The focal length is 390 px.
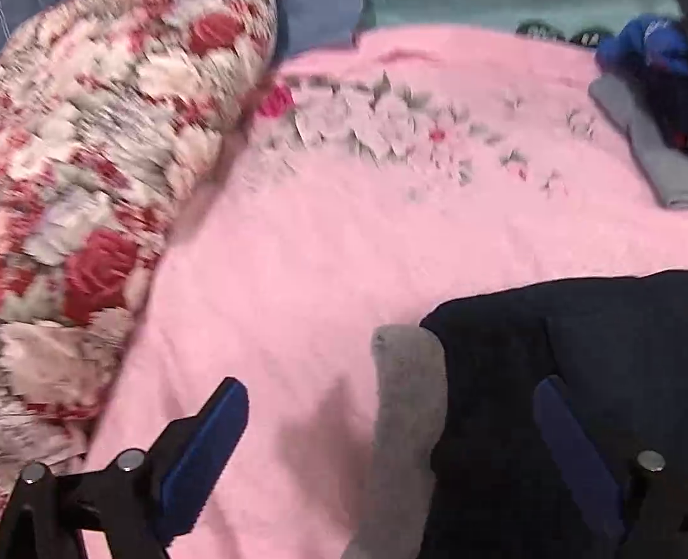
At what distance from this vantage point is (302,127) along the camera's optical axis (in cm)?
36.9

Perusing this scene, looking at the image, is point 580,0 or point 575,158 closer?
point 575,158

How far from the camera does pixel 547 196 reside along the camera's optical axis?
0.264 meters

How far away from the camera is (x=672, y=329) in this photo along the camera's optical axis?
17.1cm

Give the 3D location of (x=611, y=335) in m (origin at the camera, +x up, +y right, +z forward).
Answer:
(-0.032, 0.147, 0.178)

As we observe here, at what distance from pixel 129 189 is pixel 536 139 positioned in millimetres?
339

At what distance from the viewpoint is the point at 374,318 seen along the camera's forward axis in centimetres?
23.5

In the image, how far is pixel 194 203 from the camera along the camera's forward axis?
33.7cm

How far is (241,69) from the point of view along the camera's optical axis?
13.95 inches

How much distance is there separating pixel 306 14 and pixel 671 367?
522mm

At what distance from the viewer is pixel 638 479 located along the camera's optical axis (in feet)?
0.180

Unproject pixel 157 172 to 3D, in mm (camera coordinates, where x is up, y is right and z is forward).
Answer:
(81, -147, 272)

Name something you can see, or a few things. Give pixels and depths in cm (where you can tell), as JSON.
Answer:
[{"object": "red floral pillow", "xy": [42, 188]}, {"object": "pink floral bed sheet", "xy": [327, 264], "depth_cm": 26.6}]

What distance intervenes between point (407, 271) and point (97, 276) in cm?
21.1

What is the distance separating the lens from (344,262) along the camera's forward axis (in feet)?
0.868

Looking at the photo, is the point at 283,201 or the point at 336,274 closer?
the point at 336,274

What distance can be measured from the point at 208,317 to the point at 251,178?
0.471 ft

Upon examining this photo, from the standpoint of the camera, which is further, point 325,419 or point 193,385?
point 193,385
